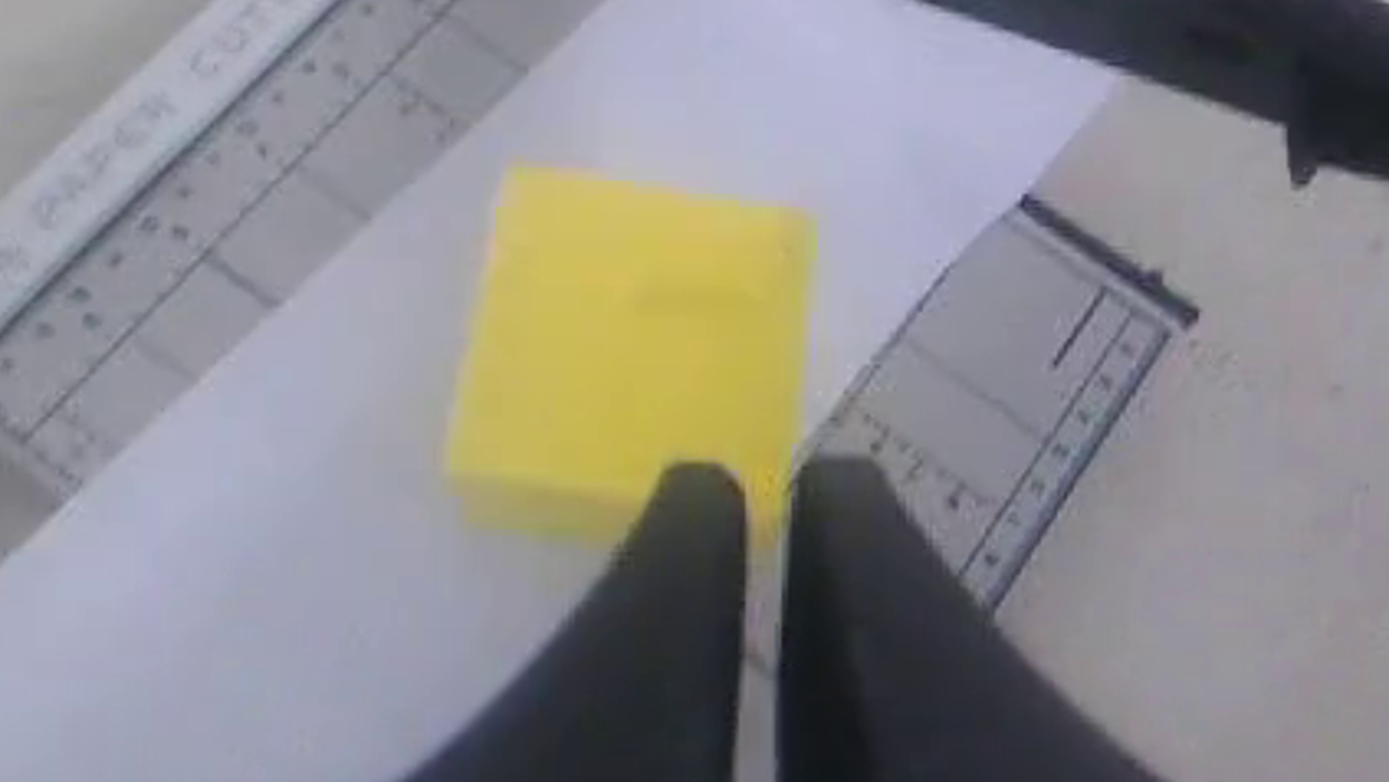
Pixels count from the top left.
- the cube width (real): 6.1 cm
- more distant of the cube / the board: the board
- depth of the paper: 31.3 cm
